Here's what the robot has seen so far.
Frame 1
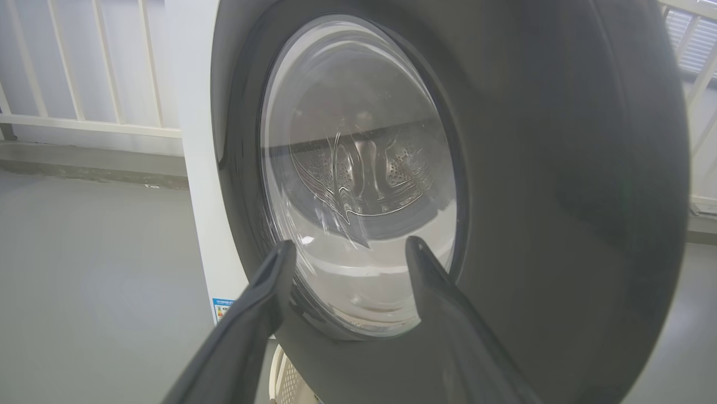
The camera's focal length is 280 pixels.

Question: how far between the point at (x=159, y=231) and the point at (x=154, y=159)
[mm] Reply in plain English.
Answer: About 497 millimeters, straight-line.

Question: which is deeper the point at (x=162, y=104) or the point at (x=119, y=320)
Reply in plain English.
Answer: That would be the point at (x=162, y=104).

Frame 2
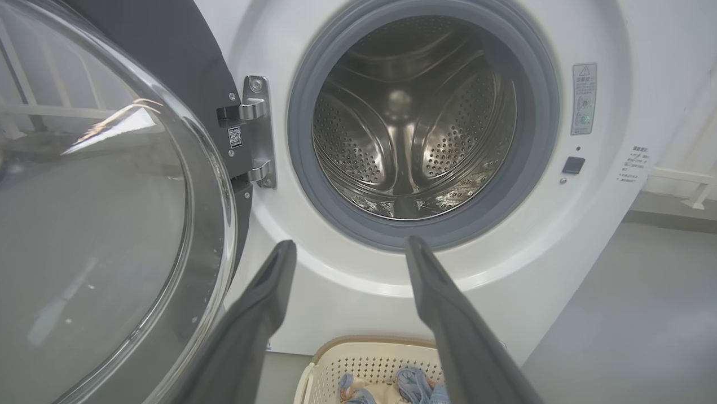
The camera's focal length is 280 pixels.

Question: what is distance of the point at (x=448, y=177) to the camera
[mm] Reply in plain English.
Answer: That's 678 millimeters.

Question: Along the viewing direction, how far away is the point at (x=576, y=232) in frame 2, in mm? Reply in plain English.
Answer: The camera is 367 millimeters from the point at (x=576, y=232) in frame 2.

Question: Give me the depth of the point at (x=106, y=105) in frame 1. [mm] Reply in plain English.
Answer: About 1056 millimeters.

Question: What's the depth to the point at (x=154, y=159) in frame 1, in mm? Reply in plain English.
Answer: 1235 millimeters from the camera.

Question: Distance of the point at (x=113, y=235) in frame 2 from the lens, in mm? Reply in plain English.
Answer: 196 millimeters.

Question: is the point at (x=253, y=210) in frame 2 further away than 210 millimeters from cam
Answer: yep

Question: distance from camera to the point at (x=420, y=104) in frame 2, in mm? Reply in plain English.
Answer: The camera is 603 millimeters from the point at (x=420, y=104) in frame 2.

